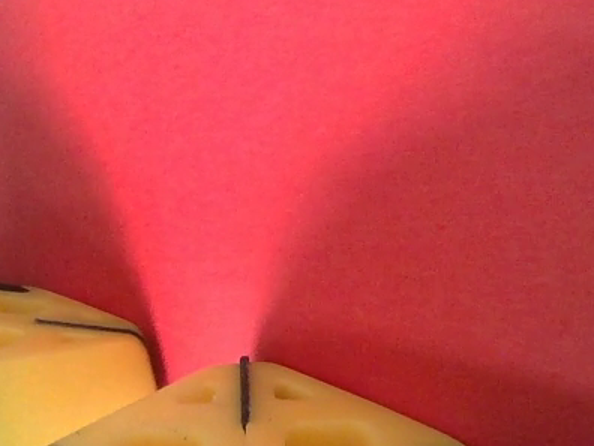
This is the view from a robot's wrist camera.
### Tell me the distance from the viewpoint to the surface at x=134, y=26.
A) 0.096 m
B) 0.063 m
A

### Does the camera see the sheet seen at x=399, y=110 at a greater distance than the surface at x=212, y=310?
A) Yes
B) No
B

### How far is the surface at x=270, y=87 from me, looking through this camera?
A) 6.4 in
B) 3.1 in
B

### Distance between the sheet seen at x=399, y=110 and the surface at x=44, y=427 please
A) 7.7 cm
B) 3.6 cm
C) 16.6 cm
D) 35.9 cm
A

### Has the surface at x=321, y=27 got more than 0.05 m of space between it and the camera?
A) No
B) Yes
B

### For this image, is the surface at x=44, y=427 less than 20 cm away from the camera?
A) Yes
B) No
A

